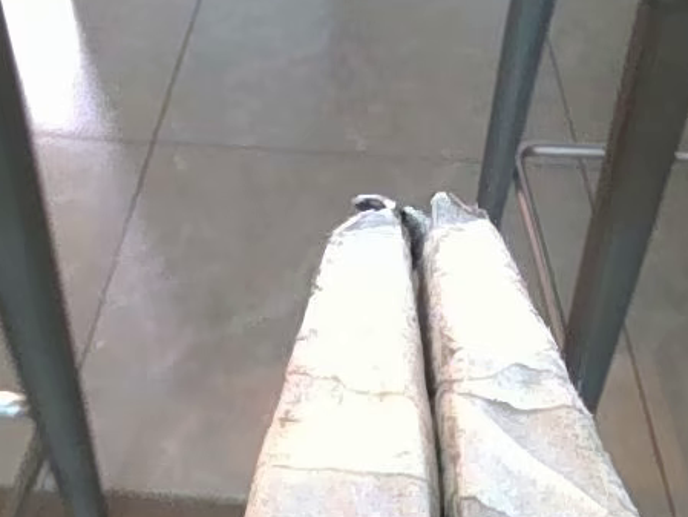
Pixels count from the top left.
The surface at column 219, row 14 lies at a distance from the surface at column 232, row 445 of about 0.92 metres.
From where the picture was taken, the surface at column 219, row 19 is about 1.67 metres away.
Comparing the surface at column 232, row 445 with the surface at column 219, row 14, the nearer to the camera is the surface at column 232, row 445.
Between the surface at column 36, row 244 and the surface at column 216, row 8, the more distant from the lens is the surface at column 216, row 8.
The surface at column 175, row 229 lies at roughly 1.24 metres from the camera.
